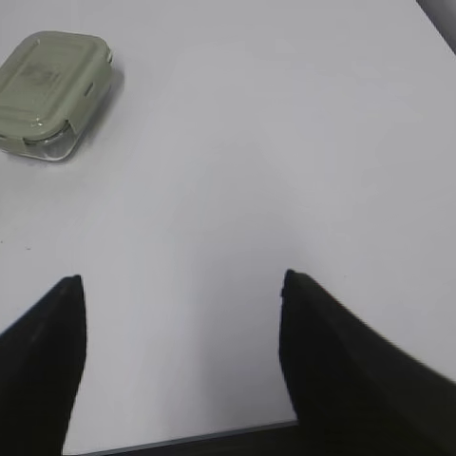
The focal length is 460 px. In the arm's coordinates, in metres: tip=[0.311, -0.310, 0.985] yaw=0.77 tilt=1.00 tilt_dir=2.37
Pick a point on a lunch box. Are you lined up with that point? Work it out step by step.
Lunch box: pixel (41, 92)
Going straight down, the gripper lands at: (193, 433)
Gap right in the image ≈ -0.132 m
Gap up in the image ≈ 0.281 m
Image right, in the arm's axes = (cos(yaw), sin(yaw)) = (cos(0.77), sin(0.77)) = (0.718, 0.696)
Image up, in the arm's axes = (-sin(yaw), cos(yaw)) = (-0.696, 0.718)
Move = gap right × image right + gap up × image up = -0.132 × (0.718, 0.696) + 0.281 × (-0.696, 0.718) = (-0.290, 0.110) m
Goal = tip + move = (0.311, -0.310) + (-0.290, 0.110) = (0.021, -0.200) m
Distance to move = √((-0.290)² + 0.110²) = 0.310 m
Lined up (within 0.02 m)? 0.310 ≥ 0.02, so no
